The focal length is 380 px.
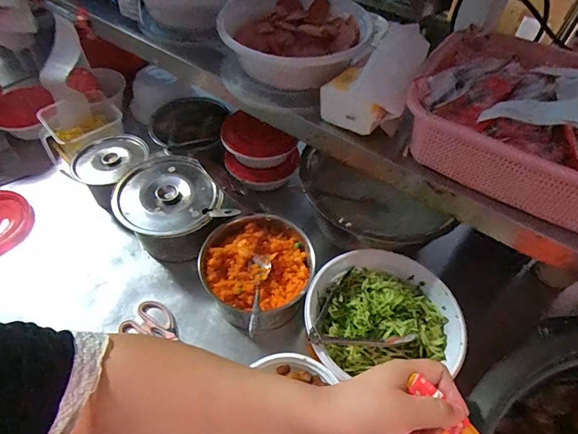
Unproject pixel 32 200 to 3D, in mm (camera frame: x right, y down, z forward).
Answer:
(-657, -43, 975)

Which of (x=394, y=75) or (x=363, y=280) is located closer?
(x=394, y=75)

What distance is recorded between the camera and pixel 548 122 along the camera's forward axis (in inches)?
16.09

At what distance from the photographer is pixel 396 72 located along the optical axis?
0.52 m

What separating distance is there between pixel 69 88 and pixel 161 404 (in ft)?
3.09

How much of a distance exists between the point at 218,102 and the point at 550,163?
784mm

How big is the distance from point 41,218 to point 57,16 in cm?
60.6

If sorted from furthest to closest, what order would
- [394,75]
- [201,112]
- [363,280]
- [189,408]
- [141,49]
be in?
[201,112], [141,49], [363,280], [394,75], [189,408]

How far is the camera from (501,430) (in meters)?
0.42

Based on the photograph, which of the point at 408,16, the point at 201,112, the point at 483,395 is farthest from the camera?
the point at 408,16

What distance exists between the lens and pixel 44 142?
3.251 feet

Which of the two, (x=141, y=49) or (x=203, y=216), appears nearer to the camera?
(x=203, y=216)

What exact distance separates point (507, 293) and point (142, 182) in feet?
2.68

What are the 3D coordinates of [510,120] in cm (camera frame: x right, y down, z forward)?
(24.9, -10.8, 42.8)

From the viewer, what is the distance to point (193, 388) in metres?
0.34

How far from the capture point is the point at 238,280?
25.96 inches

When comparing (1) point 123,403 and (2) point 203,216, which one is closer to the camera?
(1) point 123,403

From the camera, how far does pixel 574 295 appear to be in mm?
773

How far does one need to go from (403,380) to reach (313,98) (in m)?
0.40

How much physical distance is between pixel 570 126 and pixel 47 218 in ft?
3.67

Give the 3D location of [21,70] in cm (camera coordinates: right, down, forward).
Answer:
(-106.0, -58.1, 150.8)

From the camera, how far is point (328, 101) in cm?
56.0

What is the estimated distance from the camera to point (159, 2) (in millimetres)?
745
